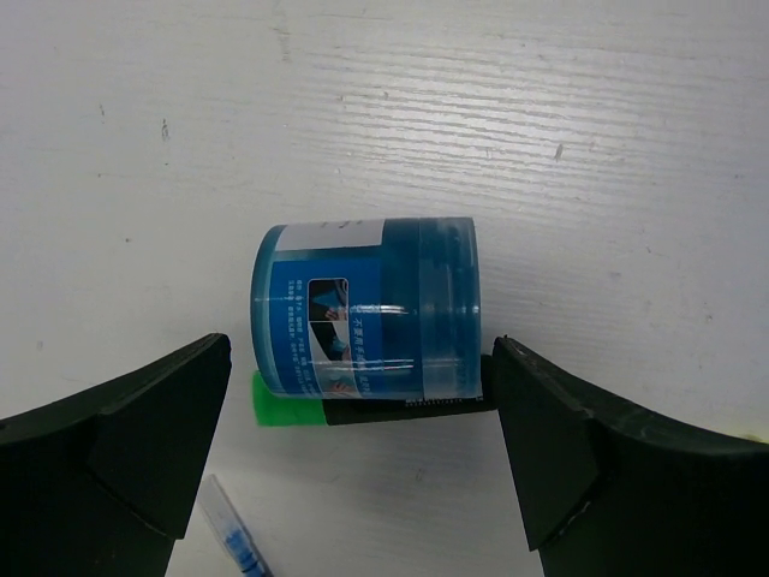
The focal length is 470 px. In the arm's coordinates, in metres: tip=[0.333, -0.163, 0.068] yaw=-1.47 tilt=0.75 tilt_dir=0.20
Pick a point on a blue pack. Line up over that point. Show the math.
Blue pack: pixel (367, 307)
Where the gripper would land: (358, 346)
Offset right in the image ≈ 0.003 m
Offset up in the image ≈ 0.013 m
Image right, in the arm's axes = (cos(yaw), sin(yaw)) = (cos(-1.47), sin(-1.47)) = (0.101, -0.995)
Image up, in the arm's axes = (-sin(yaw), cos(yaw)) = (0.995, 0.101)
Move = offset right × image right + offset up × image up = 0.003 × (0.101, -0.995) + 0.013 × (0.995, 0.101) = (0.013, -0.002) m
Target = tip + move = (0.333, -0.163) + (0.013, -0.002) = (0.346, -0.165) m
Length of the move = √(0.013² + (-0.002)²) = 0.013 m
Already lined up (within 0.02 m)? 0.013 < 0.02, so yes
